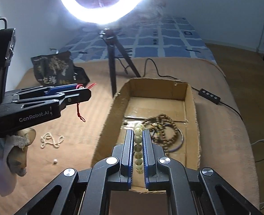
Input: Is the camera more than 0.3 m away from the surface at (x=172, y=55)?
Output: yes
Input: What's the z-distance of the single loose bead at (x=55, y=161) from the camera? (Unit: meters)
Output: roughly 0.281 m
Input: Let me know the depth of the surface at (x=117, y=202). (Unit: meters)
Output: roughly 0.216 m
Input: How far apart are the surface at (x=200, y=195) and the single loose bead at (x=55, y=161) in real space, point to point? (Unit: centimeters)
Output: roughly 32.4 cm
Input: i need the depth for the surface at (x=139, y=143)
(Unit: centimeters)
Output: roughly 11.5 cm
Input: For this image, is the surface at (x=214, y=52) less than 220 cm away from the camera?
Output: yes
